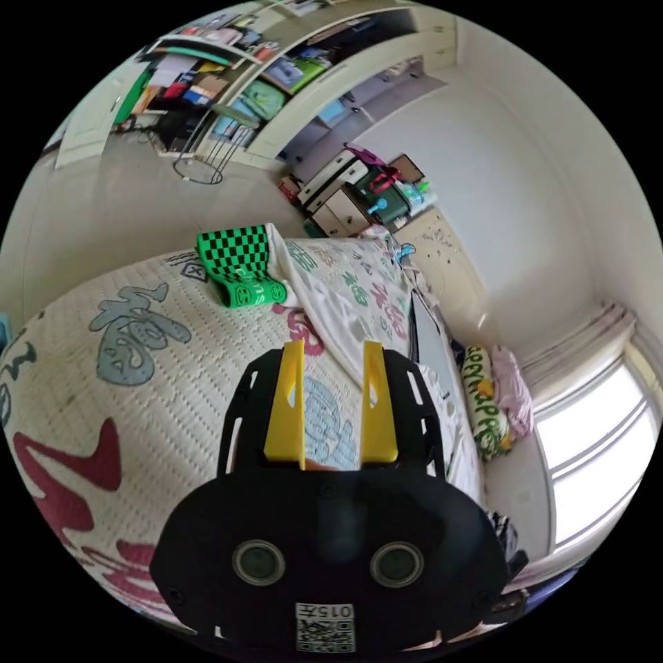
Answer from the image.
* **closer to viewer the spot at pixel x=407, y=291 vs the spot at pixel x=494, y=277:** spot at pixel x=407, y=291
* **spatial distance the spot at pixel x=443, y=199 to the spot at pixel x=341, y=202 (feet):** 6
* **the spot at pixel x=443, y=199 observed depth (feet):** 7
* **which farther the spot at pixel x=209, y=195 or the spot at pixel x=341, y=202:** spot at pixel x=341, y=202
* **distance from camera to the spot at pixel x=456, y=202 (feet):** 7
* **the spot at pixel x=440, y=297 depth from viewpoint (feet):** 10
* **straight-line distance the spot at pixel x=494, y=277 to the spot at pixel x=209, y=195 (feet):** 14
